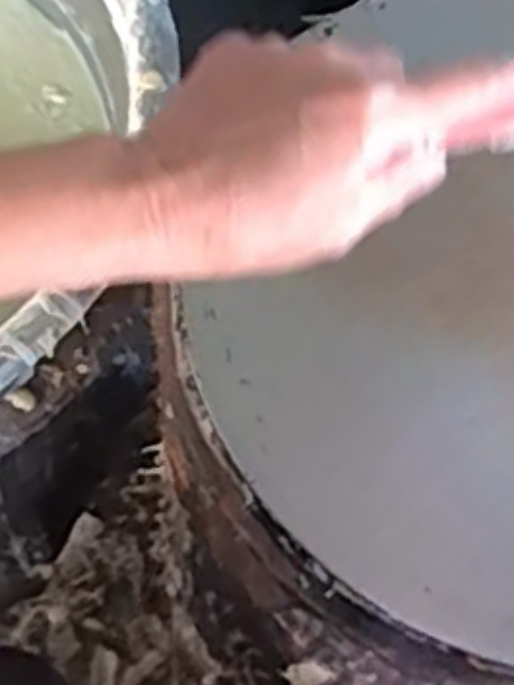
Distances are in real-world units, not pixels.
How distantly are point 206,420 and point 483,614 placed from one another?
146 mm

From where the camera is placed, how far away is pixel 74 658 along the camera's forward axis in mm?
1135

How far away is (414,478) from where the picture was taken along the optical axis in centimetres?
50.6

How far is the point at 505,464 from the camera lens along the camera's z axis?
50.7cm

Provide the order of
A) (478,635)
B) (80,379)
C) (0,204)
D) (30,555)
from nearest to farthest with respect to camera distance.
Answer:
(0,204)
(478,635)
(80,379)
(30,555)

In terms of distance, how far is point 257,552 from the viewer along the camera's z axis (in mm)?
515

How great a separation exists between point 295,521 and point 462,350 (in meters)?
0.113

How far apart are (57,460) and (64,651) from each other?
0.226 m

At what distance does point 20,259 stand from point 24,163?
0.031 m

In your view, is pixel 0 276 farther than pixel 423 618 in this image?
No

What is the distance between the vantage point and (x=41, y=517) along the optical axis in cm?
126.1

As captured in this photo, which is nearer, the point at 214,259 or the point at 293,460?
the point at 214,259

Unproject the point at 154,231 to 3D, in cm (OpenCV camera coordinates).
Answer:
(-3.1, -3.4, 33.6)

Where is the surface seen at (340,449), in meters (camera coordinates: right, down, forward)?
(0.038, 0.048, 0.511)

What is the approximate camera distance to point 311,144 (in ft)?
1.128

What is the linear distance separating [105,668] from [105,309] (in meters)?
0.433

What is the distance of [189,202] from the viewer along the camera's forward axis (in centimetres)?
33.6

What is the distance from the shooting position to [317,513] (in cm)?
49.8

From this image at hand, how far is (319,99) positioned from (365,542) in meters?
0.222

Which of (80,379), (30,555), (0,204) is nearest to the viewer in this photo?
(0,204)

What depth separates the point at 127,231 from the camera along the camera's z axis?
1.097 feet

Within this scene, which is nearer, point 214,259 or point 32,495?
point 214,259

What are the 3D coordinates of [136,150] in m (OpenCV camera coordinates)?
(-0.038, -0.061, 0.346)
